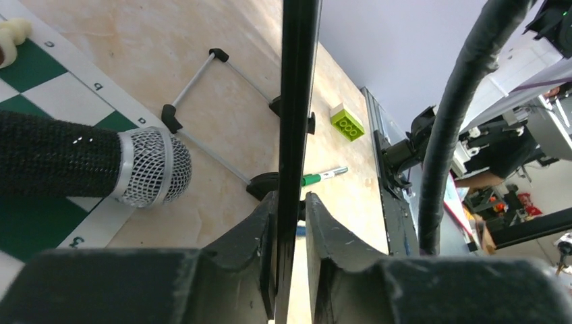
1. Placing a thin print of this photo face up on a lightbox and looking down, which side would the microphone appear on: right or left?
Left.
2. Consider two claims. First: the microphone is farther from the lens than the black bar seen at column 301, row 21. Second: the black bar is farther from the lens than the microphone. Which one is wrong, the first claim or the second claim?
The second claim.
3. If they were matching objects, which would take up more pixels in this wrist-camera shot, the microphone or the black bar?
The black bar.
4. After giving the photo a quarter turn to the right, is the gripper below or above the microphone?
Below.
